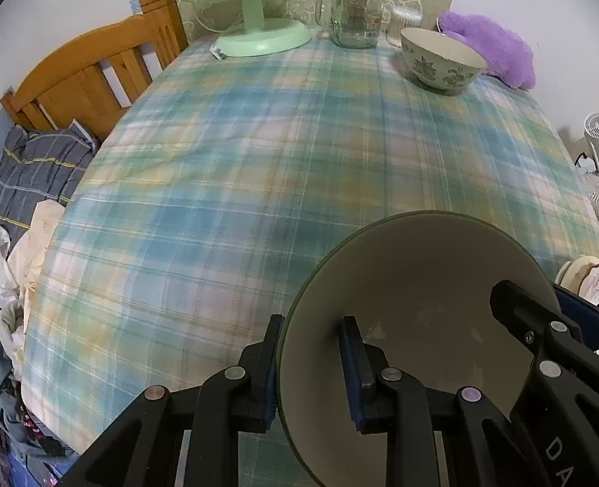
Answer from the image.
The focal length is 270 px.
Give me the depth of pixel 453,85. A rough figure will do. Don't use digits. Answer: Twenty-five centimetres
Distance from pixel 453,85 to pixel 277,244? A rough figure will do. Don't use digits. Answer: Thirty centimetres
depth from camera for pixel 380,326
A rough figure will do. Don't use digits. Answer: Twelve centimetres
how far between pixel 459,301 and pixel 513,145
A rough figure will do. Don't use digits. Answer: Twenty-eight centimetres
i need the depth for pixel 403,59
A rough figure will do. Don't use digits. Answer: Thirty-three centimetres
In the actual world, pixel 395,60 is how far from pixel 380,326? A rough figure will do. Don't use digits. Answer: Forty centimetres
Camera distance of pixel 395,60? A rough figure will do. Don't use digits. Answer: Thirty-three centimetres
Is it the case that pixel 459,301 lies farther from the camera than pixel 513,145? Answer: Nope
